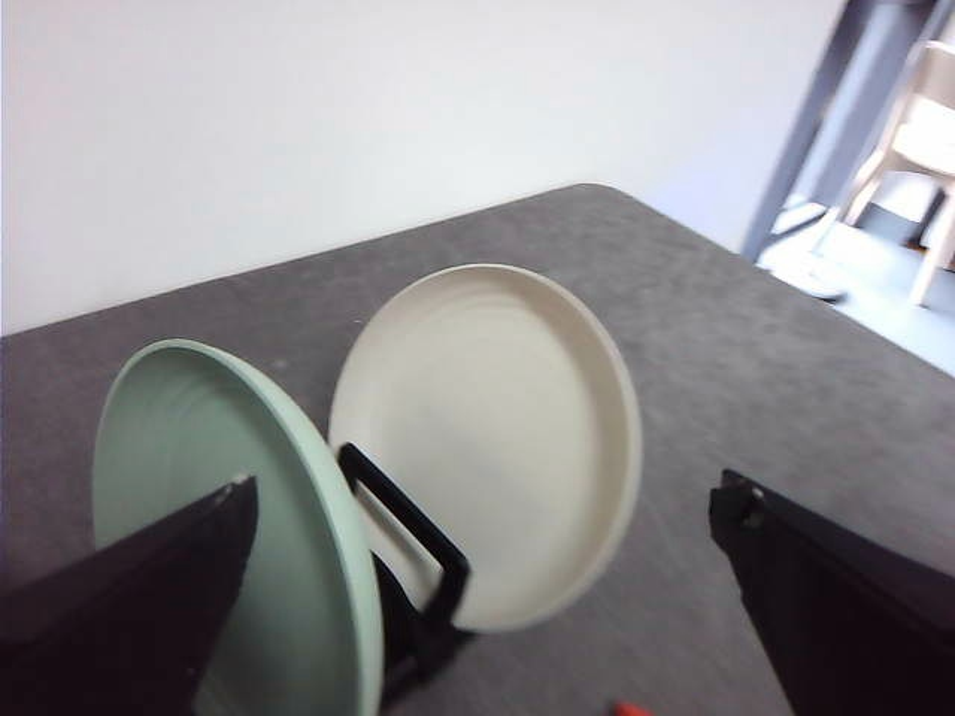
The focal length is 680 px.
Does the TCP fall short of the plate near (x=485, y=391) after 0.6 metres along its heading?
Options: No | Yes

No

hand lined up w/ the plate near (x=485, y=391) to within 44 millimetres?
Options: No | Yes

No

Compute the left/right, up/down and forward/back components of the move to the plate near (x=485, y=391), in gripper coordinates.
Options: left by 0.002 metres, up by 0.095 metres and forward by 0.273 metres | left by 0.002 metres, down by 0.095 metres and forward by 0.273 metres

left by 0.002 metres, down by 0.095 metres and forward by 0.273 metres

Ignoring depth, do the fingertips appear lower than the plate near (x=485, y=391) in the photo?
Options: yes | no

yes

